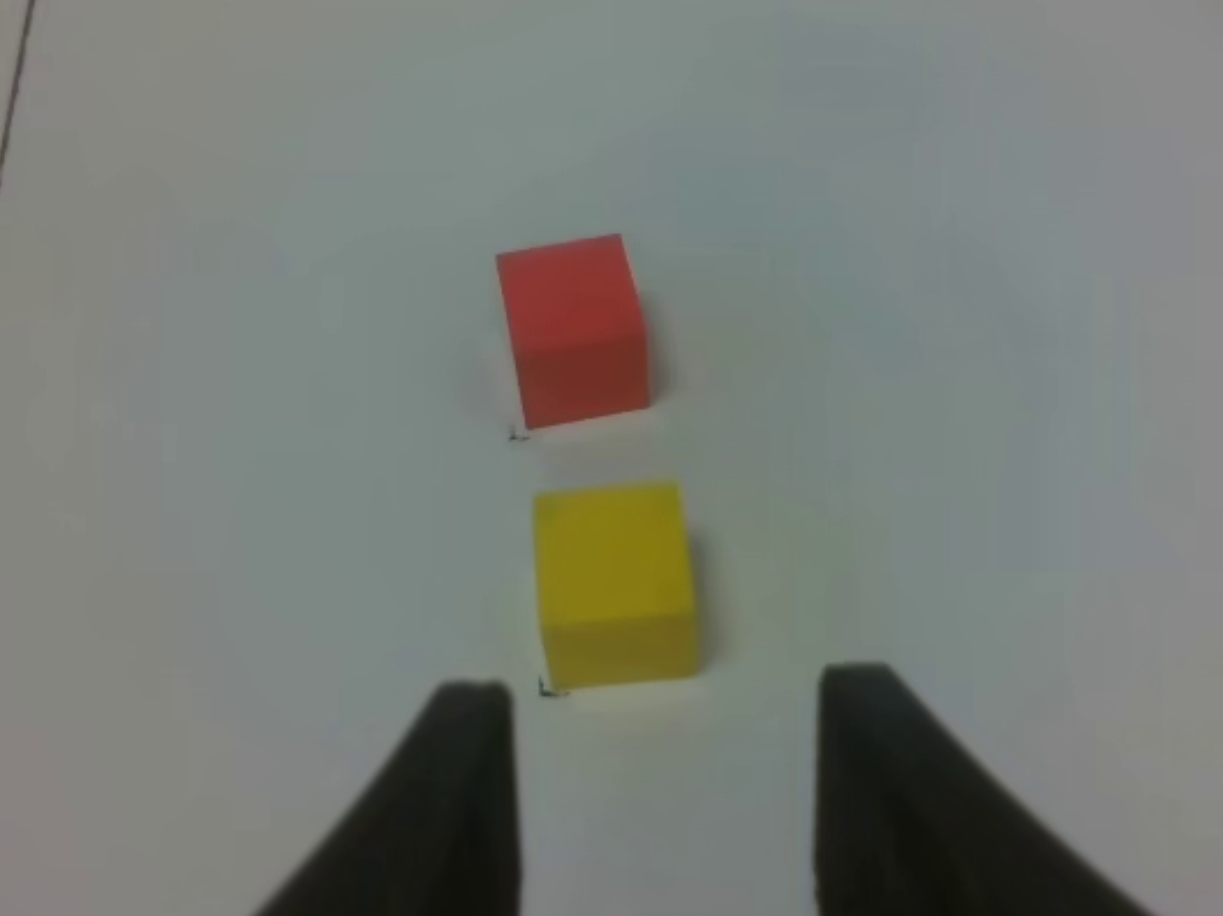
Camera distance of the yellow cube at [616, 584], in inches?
14.1 inches.
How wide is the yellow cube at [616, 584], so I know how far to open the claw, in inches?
1.5 inches.
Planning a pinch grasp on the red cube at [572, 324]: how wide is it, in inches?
1.6 inches.
